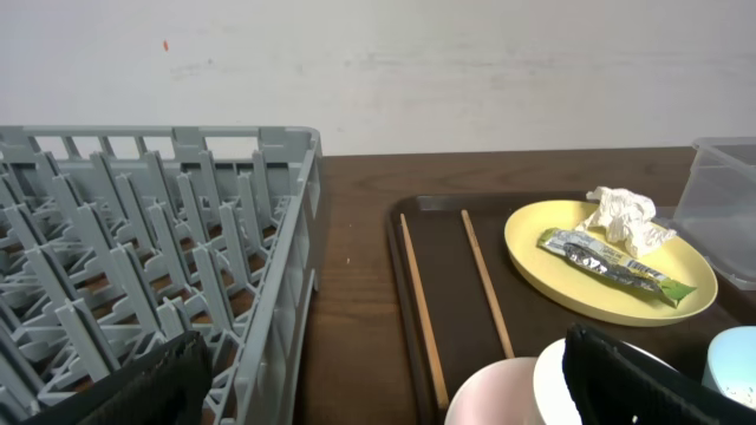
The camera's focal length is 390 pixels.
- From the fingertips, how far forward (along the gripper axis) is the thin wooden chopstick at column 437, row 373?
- 12.3 cm
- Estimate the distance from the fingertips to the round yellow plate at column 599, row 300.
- 31.3 cm
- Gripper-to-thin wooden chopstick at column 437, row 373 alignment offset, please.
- right 4.1 cm, then down 14.9 cm
